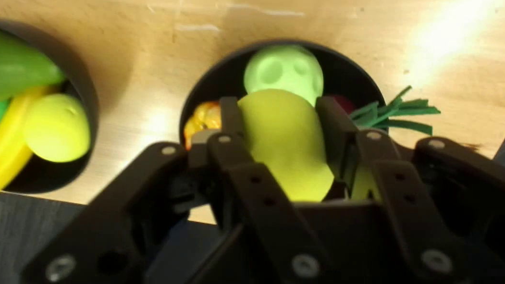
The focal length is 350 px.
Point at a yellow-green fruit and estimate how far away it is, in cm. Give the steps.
Location: (55, 127)
Endpoints: (46, 96), (65, 161)
Apparent size = √((65 − 46)² + (161 − 96)²) = 68 px
True size ≈ 5.8 cm
Distance = focal length × true size ÷ apparent size = 350 × 5.8 ÷ 68 = 29.9 cm
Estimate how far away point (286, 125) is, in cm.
15.1
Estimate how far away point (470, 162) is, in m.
0.110
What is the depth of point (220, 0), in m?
0.306
